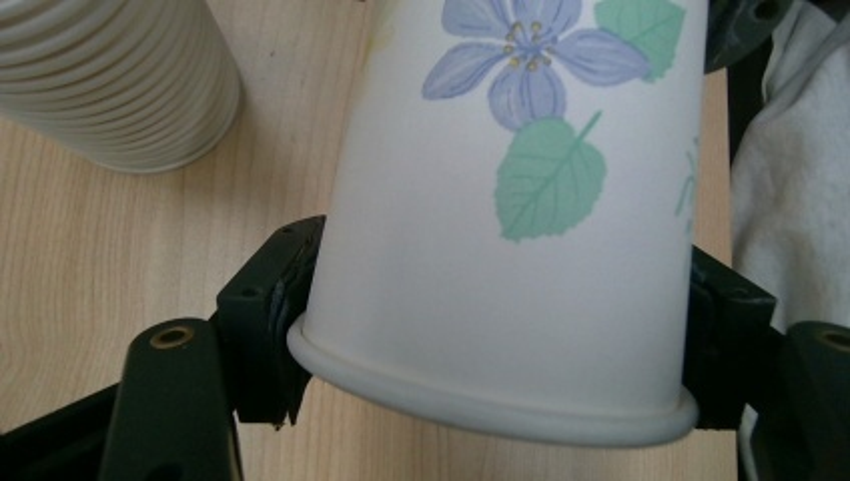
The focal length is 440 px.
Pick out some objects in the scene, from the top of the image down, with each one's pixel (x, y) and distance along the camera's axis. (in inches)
1. white ribbed cup: [125, 85], 4.6 in
2. gray cloth: [790, 171], 7.8 in

